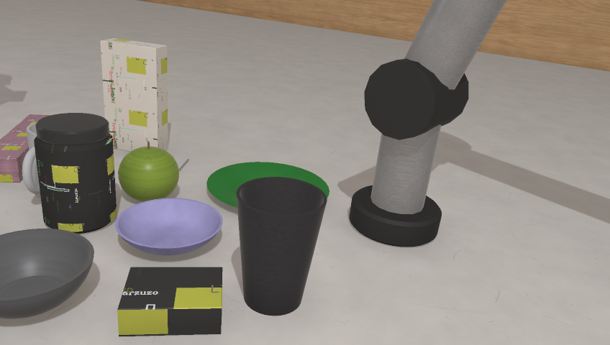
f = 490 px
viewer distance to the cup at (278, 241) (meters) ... 0.417
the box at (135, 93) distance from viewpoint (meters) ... 0.761
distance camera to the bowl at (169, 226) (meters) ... 0.585
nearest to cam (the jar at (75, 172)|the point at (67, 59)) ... jar at (75, 172)
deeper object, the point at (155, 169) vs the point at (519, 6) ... point at (519, 6)
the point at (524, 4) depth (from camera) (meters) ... 2.420
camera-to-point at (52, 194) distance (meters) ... 0.531
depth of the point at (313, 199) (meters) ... 0.468
